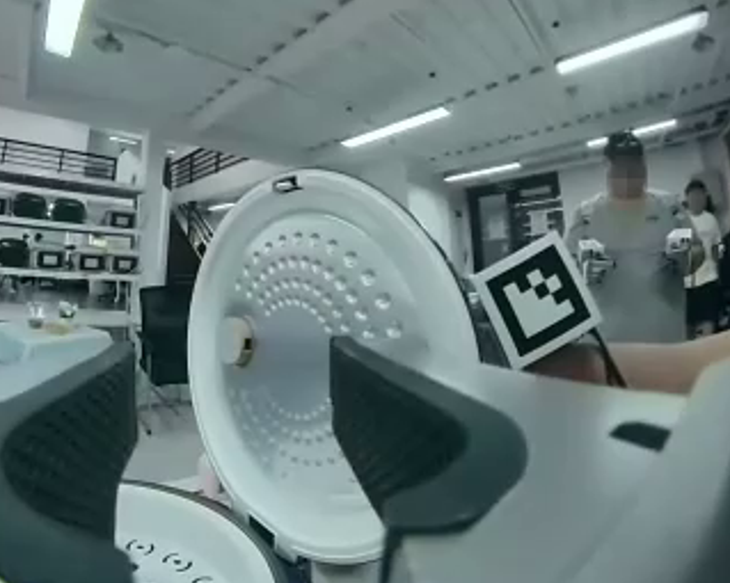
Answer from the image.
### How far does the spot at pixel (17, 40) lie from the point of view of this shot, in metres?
1.170 metres

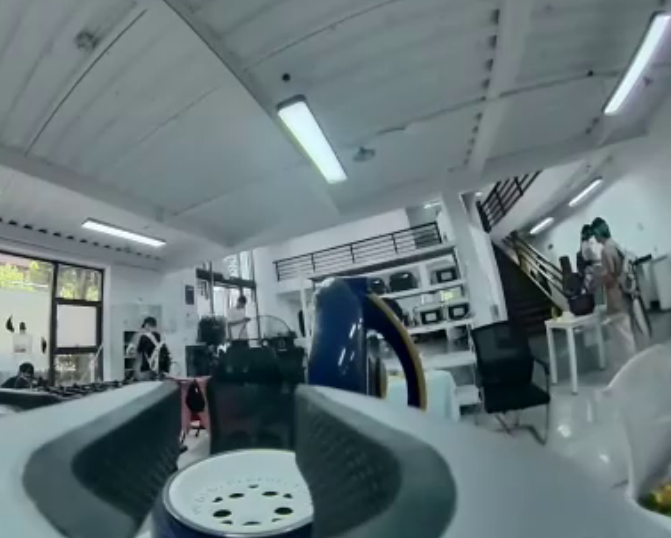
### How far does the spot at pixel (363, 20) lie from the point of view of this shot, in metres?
1.384 metres

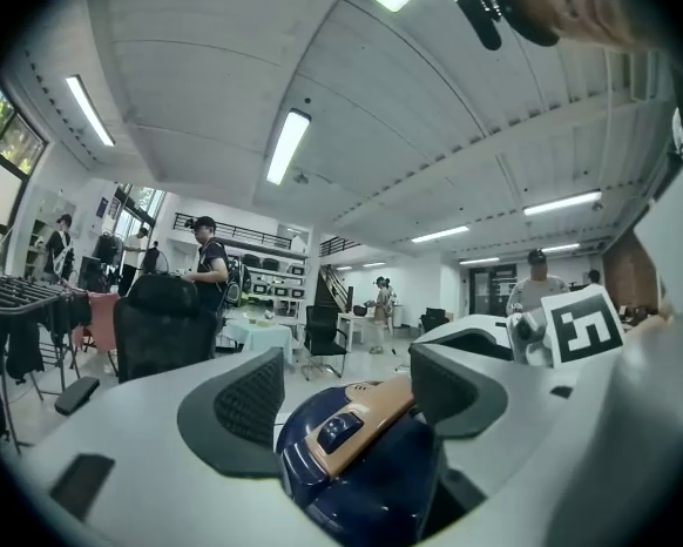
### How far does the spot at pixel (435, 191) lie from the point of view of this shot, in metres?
2.411 metres

